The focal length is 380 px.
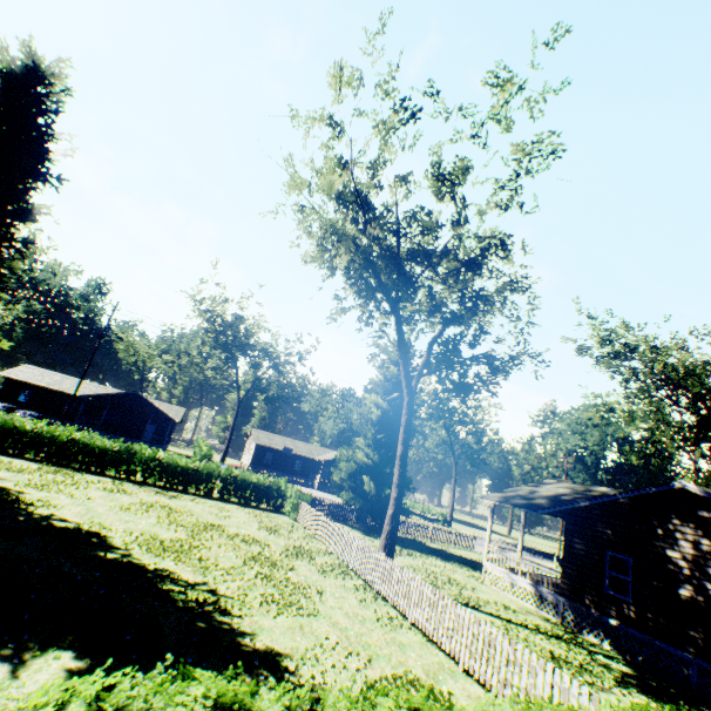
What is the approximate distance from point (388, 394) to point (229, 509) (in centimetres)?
1551

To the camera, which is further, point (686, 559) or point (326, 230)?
point (326, 230)

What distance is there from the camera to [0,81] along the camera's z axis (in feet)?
59.5

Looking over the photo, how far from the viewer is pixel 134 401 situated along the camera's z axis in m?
46.5

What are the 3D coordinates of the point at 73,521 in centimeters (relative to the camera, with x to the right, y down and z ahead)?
(-996, 584, 1304)

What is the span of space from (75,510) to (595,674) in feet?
61.6

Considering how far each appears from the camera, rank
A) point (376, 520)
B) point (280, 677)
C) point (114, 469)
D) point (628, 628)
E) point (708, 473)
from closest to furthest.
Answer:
point (280, 677)
point (628, 628)
point (114, 469)
point (376, 520)
point (708, 473)

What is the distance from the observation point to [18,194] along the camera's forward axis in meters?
17.4

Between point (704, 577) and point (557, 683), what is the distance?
9985mm

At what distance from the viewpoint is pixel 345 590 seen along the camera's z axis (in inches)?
532

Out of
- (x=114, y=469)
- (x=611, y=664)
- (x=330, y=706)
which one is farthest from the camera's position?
(x=114, y=469)

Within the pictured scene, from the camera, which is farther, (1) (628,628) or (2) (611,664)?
(1) (628,628)

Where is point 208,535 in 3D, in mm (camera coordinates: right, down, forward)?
(-6299, 7663, 15884)

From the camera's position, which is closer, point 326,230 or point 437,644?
point 437,644

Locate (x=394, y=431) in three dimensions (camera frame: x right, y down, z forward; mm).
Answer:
(3224, 6317, 31486)

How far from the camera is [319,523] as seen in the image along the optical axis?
21104 millimetres

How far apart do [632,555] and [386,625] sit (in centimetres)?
1102

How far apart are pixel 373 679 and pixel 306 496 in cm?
1805

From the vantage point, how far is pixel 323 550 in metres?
18.3

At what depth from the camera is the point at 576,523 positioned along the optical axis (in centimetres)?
1782

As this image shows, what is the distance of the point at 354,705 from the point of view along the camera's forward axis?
406 centimetres

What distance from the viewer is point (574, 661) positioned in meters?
12.7

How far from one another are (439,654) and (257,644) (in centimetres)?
522
